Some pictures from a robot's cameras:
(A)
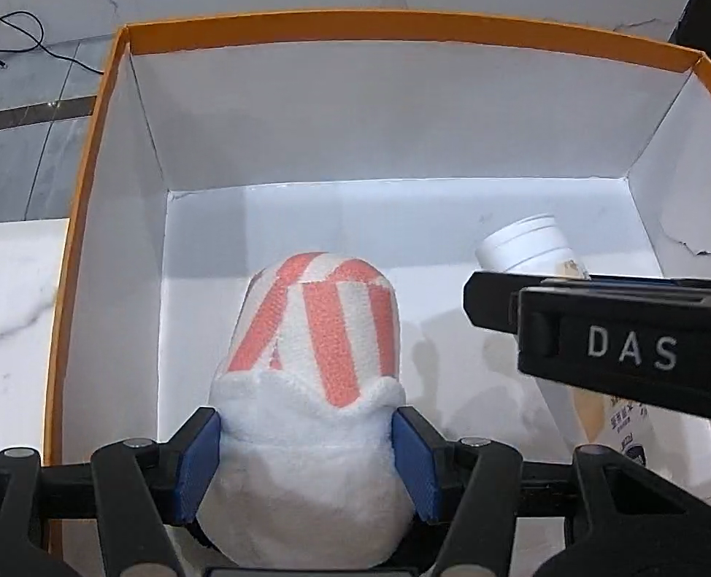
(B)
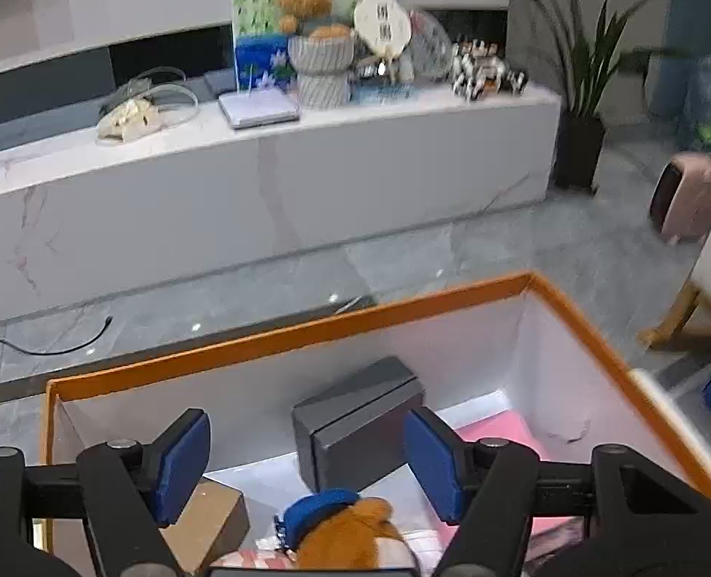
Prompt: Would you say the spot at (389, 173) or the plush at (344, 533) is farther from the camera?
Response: The spot at (389, 173).

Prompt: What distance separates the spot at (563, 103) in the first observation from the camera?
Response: 26.2 cm.

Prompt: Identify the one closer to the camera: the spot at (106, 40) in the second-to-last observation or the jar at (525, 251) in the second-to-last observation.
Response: The jar at (525, 251) in the second-to-last observation.

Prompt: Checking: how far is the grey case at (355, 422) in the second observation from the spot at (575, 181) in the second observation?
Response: 142.4 cm.

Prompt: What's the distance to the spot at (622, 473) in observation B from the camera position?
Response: 8.9 cm.

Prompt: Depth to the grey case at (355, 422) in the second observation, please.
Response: 29.0 cm.

